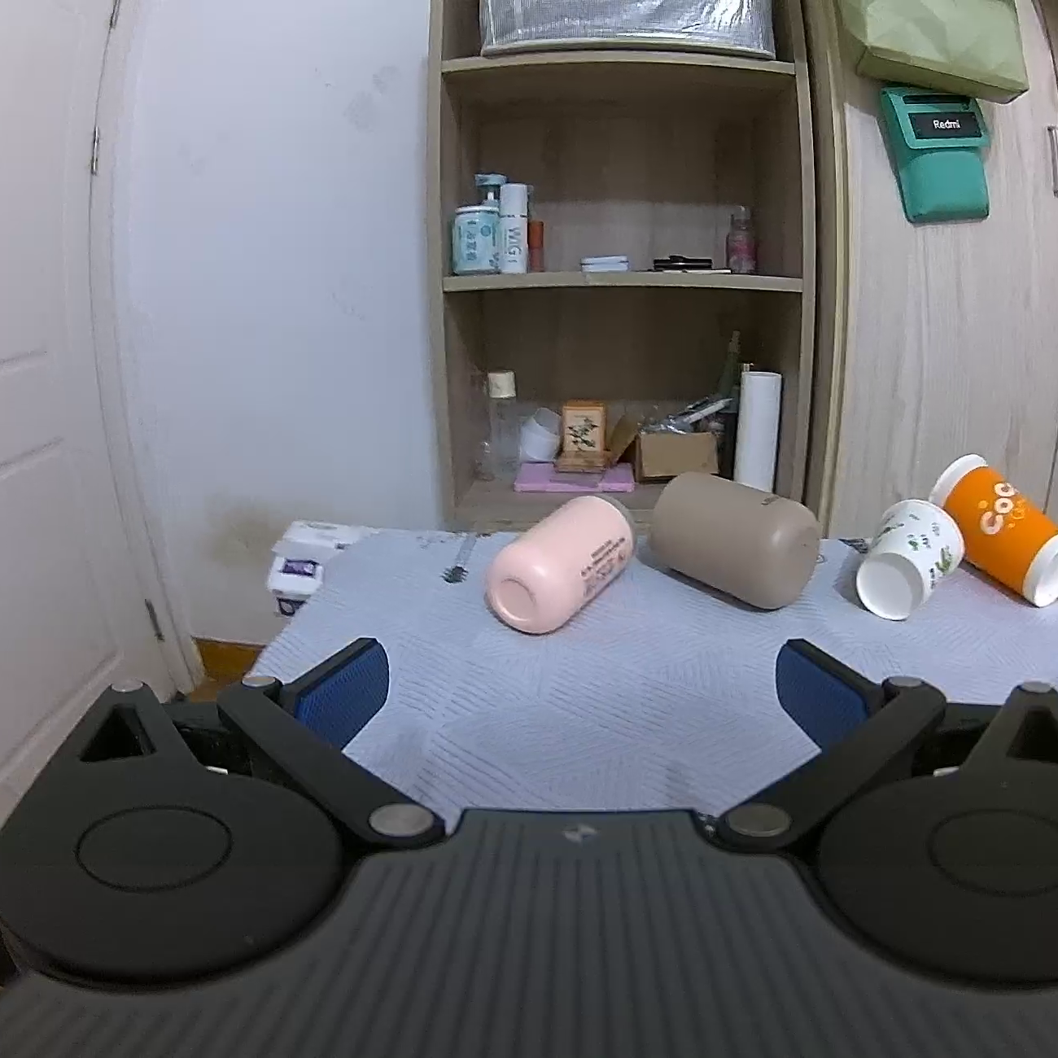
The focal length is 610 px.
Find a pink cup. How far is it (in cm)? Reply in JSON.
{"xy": [561, 563], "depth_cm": 36.3}
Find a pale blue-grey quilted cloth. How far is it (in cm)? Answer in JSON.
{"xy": [647, 703], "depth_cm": 30.8}
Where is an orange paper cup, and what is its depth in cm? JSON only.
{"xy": [1017, 545], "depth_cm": 38.1}
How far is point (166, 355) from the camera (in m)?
1.08
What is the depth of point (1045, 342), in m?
0.63
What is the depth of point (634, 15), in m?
0.57
